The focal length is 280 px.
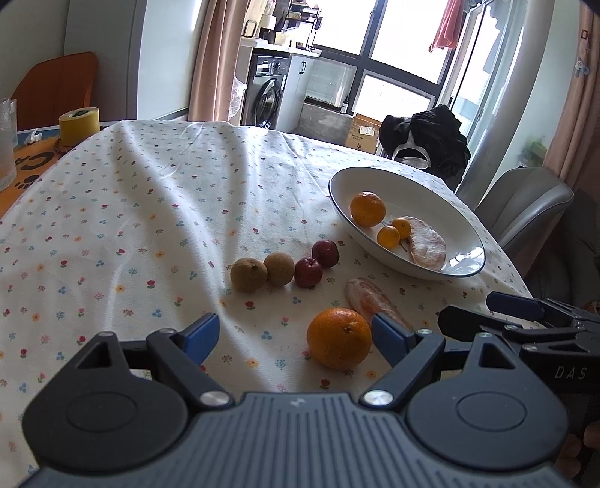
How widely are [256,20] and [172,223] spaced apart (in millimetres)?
1722

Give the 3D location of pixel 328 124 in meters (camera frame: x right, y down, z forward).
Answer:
(0.327, -1.301, 2.658)

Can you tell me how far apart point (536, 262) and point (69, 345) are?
1.546 m

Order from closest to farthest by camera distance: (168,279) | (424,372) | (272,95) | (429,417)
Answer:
1. (429,417)
2. (424,372)
3. (168,279)
4. (272,95)

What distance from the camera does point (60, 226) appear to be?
0.668 ft

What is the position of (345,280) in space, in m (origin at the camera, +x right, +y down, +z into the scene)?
(0.044, 0.027, 0.248)

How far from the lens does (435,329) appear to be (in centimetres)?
22.5

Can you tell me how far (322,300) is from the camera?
0.739 ft

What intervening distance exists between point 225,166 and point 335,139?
2623 mm

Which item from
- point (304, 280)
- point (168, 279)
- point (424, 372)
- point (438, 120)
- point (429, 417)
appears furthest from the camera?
point (438, 120)

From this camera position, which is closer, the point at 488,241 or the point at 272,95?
the point at 488,241

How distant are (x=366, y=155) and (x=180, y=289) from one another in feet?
1.532

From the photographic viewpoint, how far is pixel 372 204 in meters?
0.292

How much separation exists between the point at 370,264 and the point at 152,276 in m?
0.200

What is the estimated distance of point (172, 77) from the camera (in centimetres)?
85.0

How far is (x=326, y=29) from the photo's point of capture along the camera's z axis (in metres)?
2.121

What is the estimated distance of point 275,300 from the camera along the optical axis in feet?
0.701

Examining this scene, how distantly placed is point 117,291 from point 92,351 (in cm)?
12.5

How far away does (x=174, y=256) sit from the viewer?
0.215 m

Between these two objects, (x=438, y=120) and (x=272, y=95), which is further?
(x=272, y=95)

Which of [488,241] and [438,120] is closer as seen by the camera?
[488,241]

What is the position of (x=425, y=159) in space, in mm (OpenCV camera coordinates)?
(578, -408, 1109)

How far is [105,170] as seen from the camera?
0.292 meters
